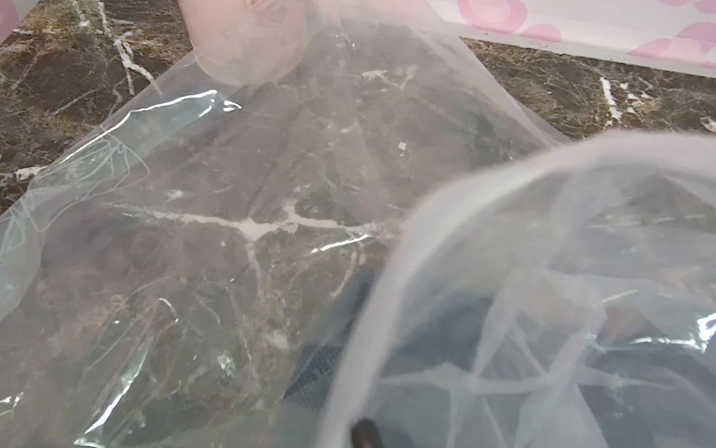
### How much greater is the camera distance to point <72, 72> than to point <238, 192>?
about 6 cm

### camera to point <207, 421> distance pls
about 24 cm

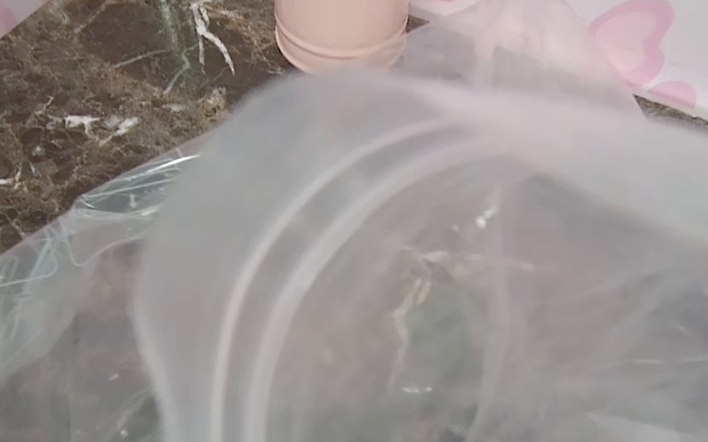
### camera to point <57, 223> distance pls
about 28 cm

